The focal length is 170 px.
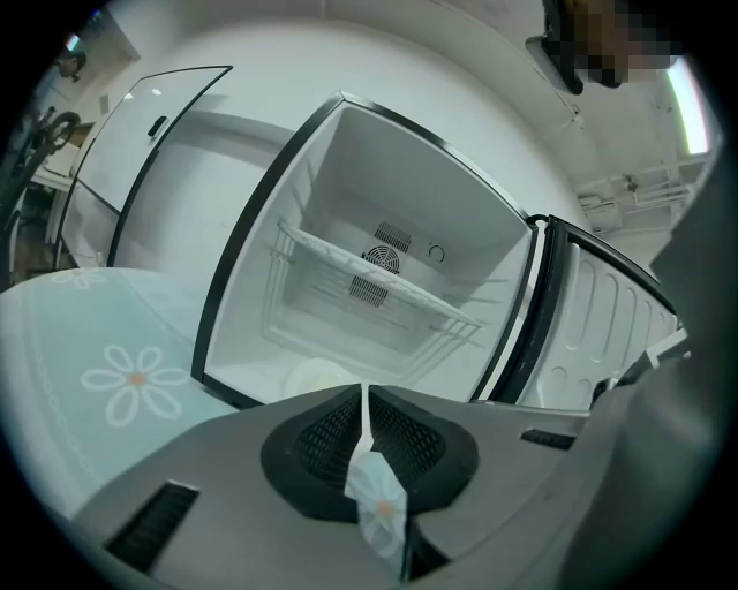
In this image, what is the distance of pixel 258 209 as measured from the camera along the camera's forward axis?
0.542 feet

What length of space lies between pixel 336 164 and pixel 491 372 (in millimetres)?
451

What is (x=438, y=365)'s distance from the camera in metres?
0.33

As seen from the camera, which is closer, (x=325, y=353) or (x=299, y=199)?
(x=299, y=199)

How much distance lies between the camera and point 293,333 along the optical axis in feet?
1.25

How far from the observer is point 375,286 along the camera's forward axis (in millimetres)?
410

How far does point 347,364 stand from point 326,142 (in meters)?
0.43

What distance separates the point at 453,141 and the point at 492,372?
1186 mm

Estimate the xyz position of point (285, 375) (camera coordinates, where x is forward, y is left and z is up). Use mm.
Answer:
(244, 131, -127)

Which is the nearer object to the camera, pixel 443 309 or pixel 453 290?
pixel 443 309

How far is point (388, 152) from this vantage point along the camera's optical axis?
0.23 meters

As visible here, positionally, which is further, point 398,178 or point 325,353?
point 325,353

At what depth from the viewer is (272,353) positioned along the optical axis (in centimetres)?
28.1

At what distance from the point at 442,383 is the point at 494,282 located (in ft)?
0.70

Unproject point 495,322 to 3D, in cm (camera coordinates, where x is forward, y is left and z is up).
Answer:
(25.1, -20.9, -4.6)

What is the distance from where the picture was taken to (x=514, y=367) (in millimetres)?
195

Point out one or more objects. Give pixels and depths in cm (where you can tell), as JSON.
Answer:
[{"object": "open fridge", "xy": [379, 174], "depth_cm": 29.3}, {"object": "wire shelf", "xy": [379, 282]}]

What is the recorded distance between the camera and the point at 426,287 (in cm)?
43.2
